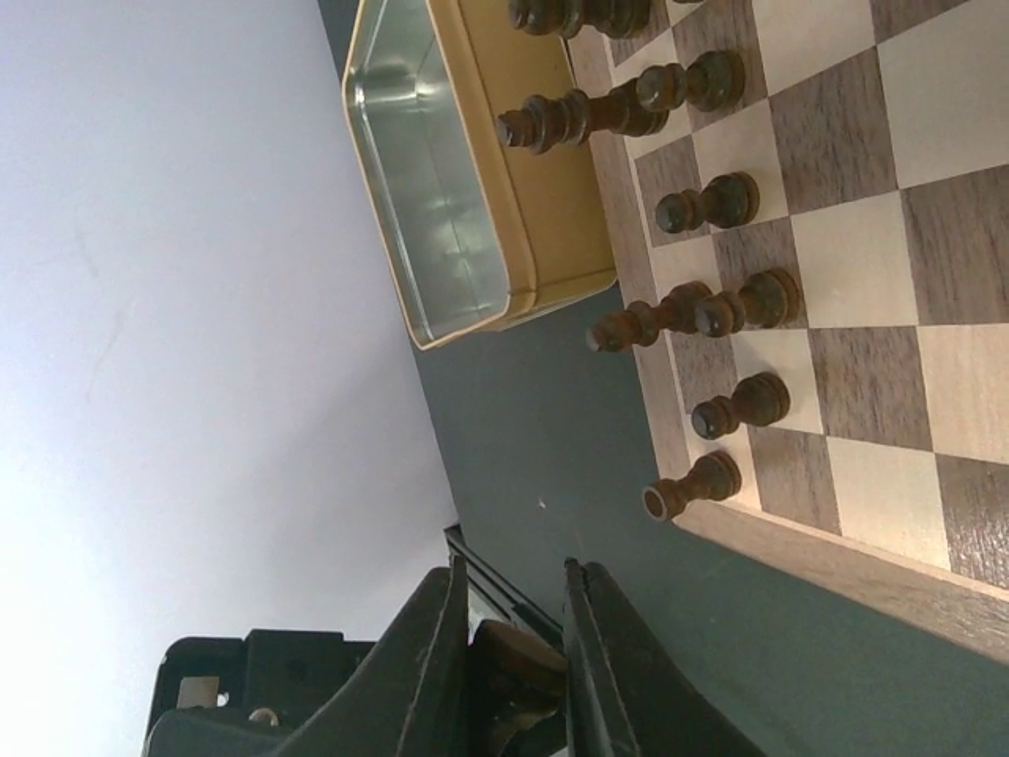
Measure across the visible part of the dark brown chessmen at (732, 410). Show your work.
True size ≈ 2.9 cm
Endpoints: (694, 426), (787, 389)
Size in the image = √((787 − 694)² + (426 − 389)²) = 100 px
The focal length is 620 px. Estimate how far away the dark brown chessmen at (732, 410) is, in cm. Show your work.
Distance = focal length × true size ÷ size in the image = 620 × 2.9 ÷ 100 = 18.0 cm
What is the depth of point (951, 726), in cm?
18.9
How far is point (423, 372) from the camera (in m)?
0.64
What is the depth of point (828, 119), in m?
0.14
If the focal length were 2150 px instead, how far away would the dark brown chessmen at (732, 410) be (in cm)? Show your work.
Distance = focal length × true size ÷ size in the image = 2150 × 2.9 ÷ 100 = 62.4 cm
